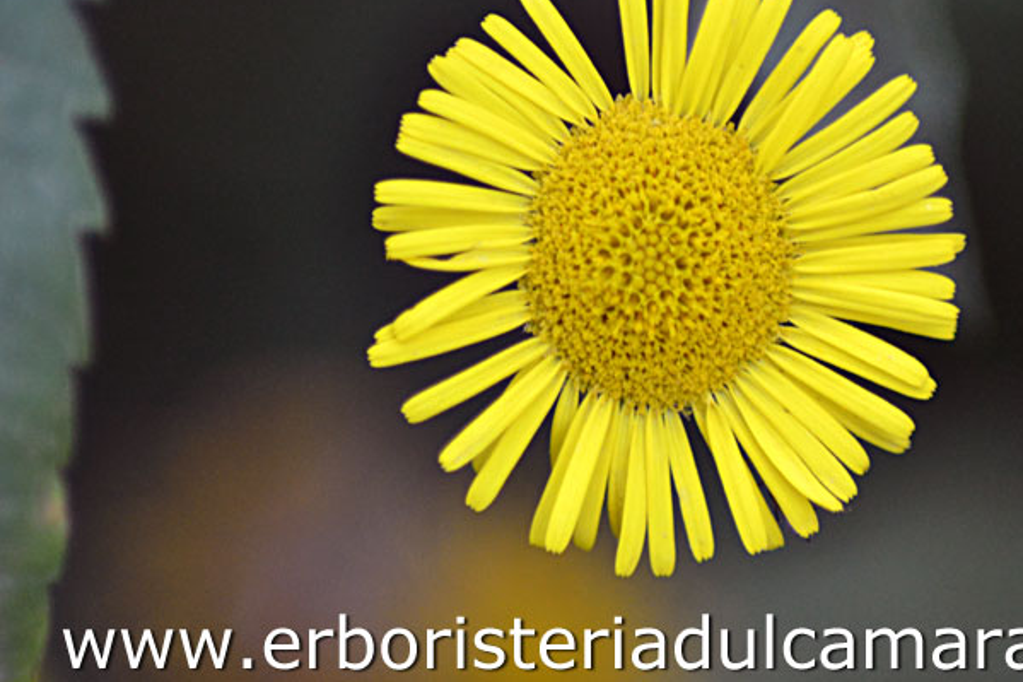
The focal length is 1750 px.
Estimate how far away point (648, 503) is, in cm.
7.7
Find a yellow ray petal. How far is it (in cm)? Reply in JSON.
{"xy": [868, 200], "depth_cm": 7.5}
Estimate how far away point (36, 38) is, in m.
0.07
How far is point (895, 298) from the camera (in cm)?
7.5
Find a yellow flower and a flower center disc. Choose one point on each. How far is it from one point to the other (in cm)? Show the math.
Yellow flower: pixel (672, 265), depth: about 7.4 cm
Flower center disc: pixel (656, 255), depth: about 7.4 cm
Difference in the image plane: about 0.1 cm
Depth difference = 7.4 - 7.4 = 0.0 cm
Straight-line distance = sqrt(difference in the image plane^2 + depth difference^2) = sqrt(0.1^2 + 0.0^2) = 0.1 cm
